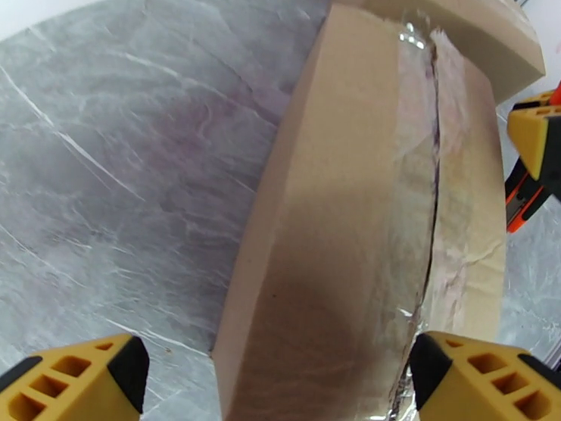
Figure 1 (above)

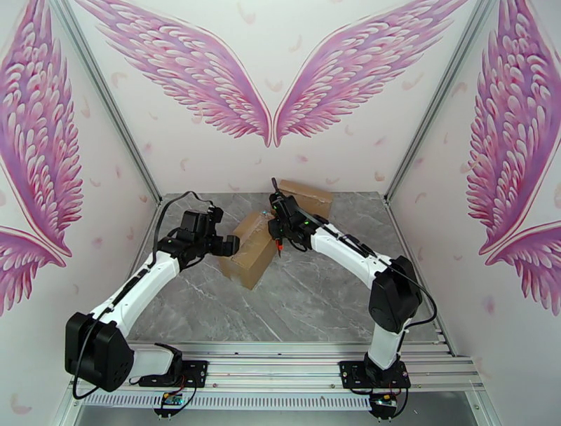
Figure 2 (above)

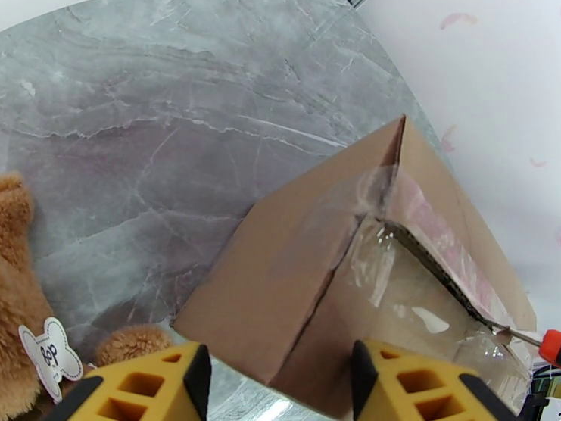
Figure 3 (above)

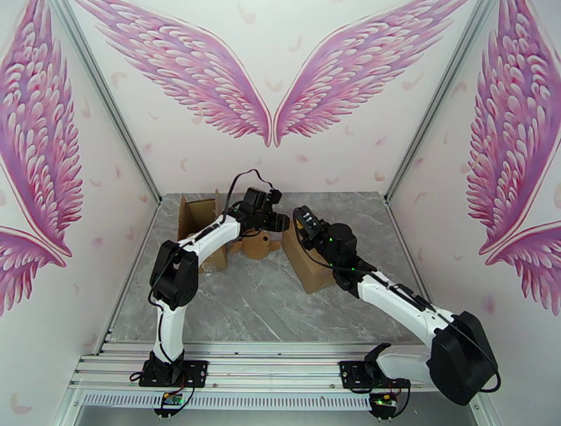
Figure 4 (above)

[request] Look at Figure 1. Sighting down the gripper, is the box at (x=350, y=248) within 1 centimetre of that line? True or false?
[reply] False
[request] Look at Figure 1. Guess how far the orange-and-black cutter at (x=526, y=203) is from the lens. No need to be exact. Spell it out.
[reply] Sixteen centimetres
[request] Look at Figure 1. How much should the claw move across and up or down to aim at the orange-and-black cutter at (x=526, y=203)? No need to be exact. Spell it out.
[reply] Right by sixteen centimetres, up by zero centimetres
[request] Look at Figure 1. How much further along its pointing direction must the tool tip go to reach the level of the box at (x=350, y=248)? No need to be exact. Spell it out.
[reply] Four centimetres
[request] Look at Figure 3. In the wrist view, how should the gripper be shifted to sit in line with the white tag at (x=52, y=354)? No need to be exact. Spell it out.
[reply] Left by eleven centimetres, down by three centimetres
